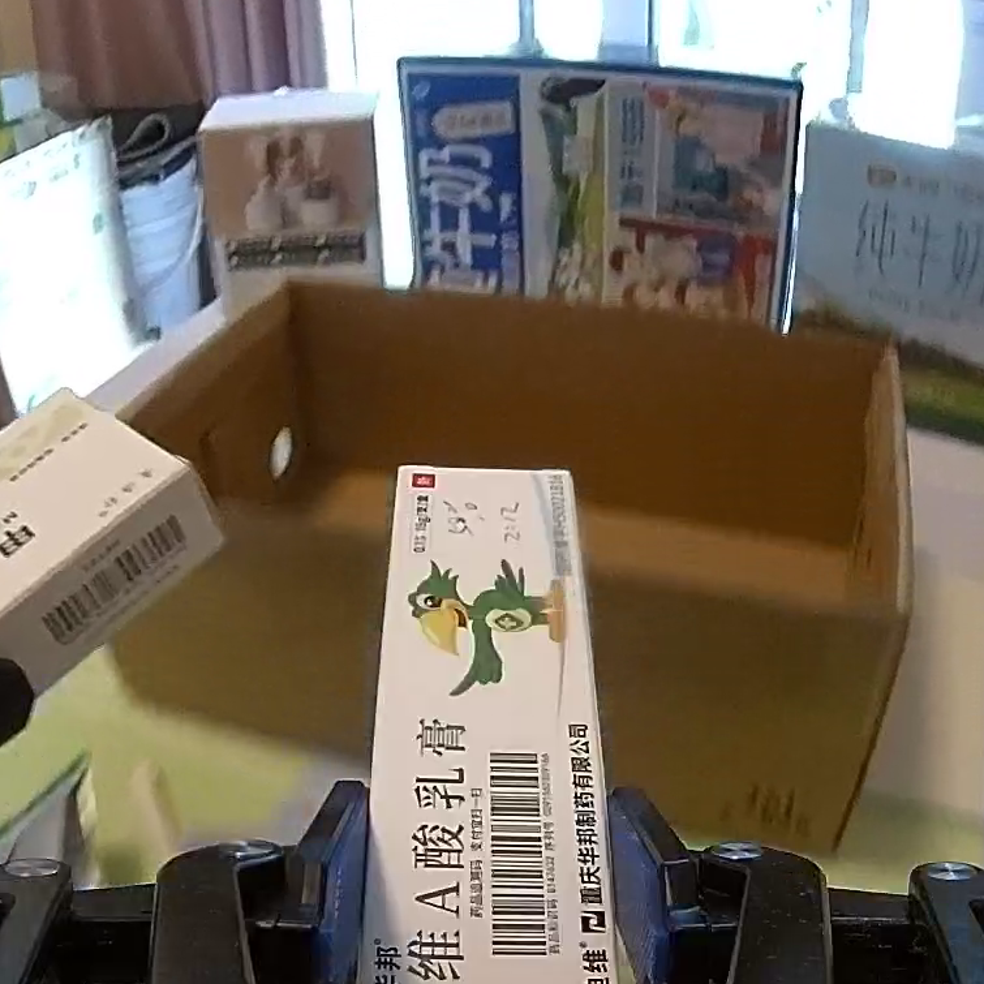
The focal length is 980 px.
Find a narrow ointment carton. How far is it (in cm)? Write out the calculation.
Pixel: (492, 742)
Opposite edges: (372, 770), (604, 770)
Span in pixels = 604 - 372 = 232 px
Physical span: about 3.4 cm
Distance = focal length * physical span / span in pixels = 980 * 3.4 / 232 = 14.4 cm
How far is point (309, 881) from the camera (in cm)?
10.3
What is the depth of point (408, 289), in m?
0.508
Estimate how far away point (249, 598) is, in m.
0.376
